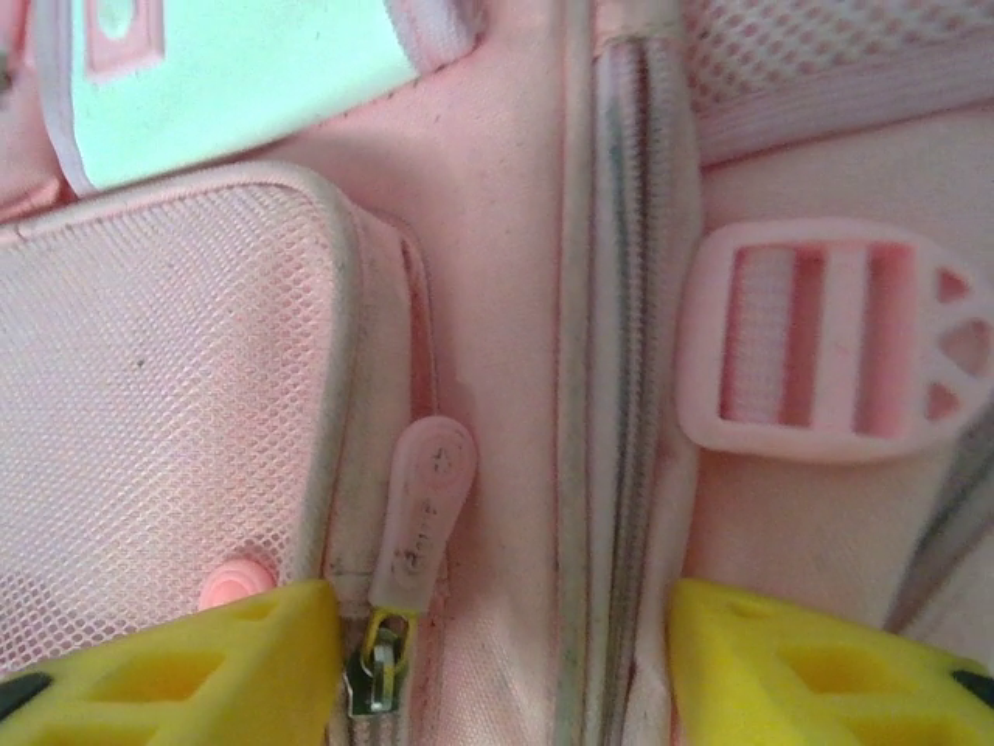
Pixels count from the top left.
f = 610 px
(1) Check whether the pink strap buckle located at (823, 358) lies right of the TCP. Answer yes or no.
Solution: yes
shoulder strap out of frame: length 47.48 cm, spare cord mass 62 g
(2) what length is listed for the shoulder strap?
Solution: 47.48 cm
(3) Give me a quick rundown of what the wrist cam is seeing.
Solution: It's a close-up of a pale pink bag, with a mesh-covered pocket on the left and a long zipper running vertically near the middle. A pink plastic strap buckle sits on the right, and a mint green piece is at the top left. Two yellow gripper fingers come in from the bottom corners.
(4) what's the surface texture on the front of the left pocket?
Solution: It's a fine mesh with lots of tiny holes.
